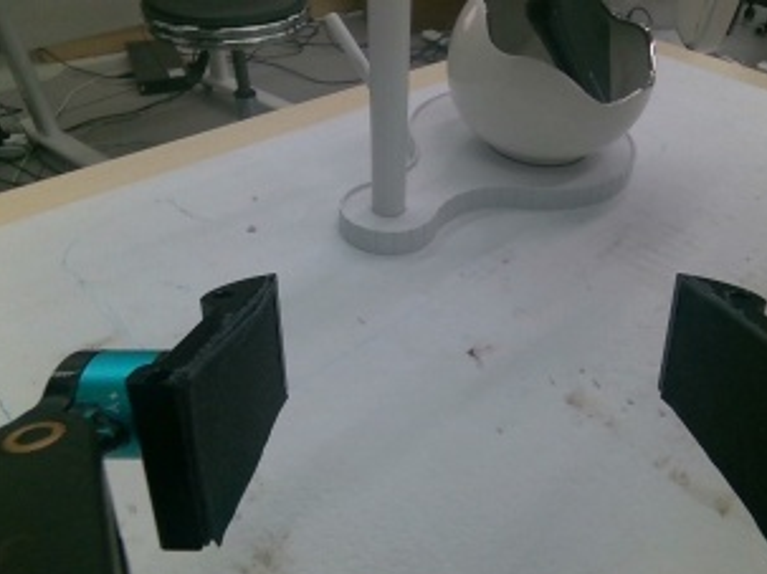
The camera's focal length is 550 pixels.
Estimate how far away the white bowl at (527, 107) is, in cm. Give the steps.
Actual size ≈ 12.5 cm
Edges: (448, 70), (646, 100)
Apparent size = √((646 − 448)² + (100 − 70)²) = 200 px
Depth = focal length × actual size ÷ apparent size = 550 × 12.5 ÷ 200 = 34.4 cm
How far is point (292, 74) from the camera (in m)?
2.10
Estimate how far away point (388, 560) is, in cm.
19.2
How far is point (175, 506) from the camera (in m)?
0.07
